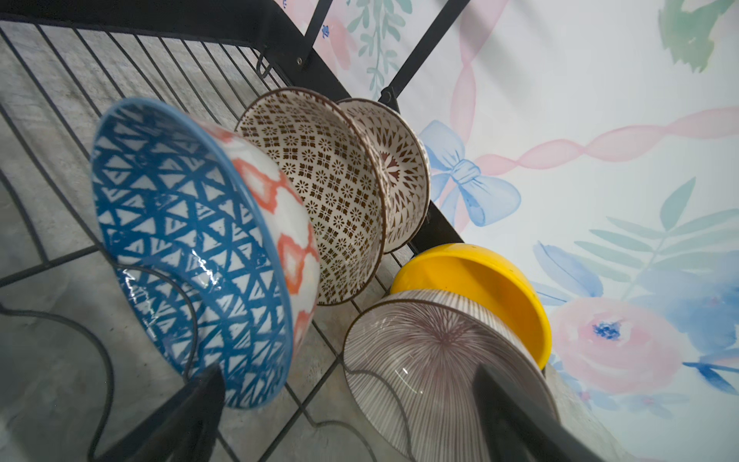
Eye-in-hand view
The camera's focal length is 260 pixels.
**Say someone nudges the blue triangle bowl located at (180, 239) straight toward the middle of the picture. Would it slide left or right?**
right

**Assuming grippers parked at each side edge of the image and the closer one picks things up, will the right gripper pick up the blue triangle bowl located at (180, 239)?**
no

